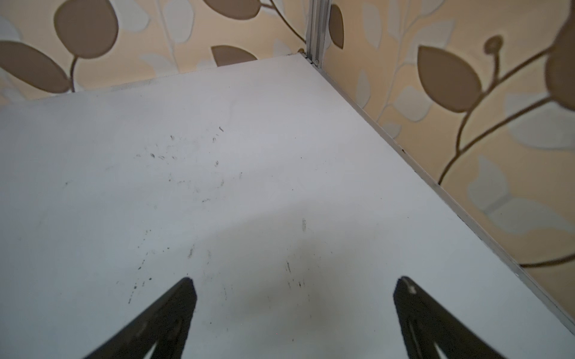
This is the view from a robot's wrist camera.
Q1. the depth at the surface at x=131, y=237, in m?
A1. 0.219 m

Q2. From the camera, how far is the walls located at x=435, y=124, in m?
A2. 0.276 m

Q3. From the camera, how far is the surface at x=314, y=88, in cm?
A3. 42.0 cm

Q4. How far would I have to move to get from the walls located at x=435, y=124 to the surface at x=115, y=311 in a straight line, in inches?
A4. 16.0 in

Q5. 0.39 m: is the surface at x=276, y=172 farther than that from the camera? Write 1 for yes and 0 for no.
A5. 0

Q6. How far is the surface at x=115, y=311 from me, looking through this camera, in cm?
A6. 17.8 cm

